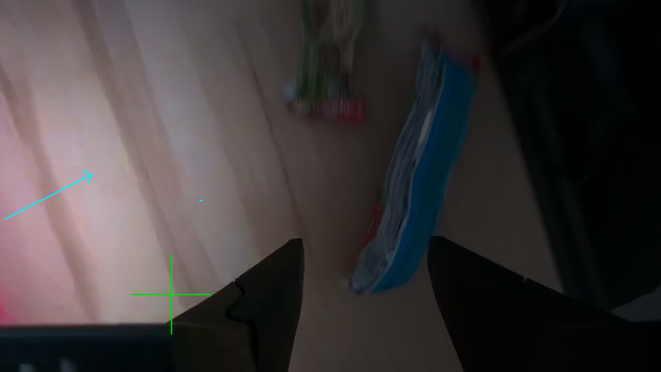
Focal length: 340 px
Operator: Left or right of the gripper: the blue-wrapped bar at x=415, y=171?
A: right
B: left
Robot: A: right
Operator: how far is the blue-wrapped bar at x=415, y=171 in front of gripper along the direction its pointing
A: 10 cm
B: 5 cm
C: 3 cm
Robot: C: 3 cm
